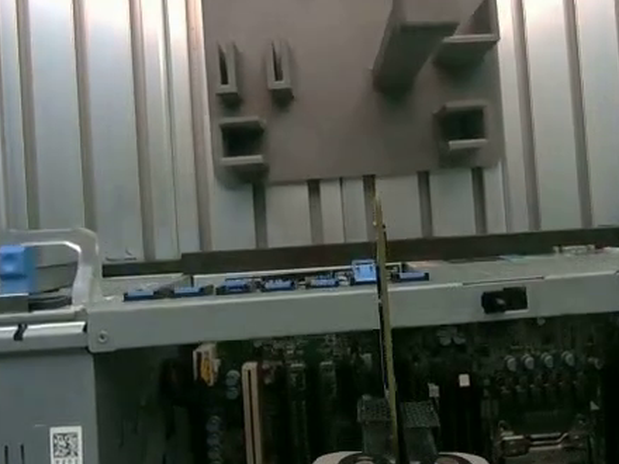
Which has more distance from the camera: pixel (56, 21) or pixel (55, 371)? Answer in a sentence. The farther one is pixel (56, 21).
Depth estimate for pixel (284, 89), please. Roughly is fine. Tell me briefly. About 15in from the camera.
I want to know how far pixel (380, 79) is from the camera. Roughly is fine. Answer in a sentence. That's 15in.
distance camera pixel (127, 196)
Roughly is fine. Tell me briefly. Looks like 16in.
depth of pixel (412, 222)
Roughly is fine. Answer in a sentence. I'd estimate 16in.
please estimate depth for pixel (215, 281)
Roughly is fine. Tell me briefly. Approximately 15in.
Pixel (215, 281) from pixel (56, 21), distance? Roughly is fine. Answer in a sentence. My estimate is 9in.
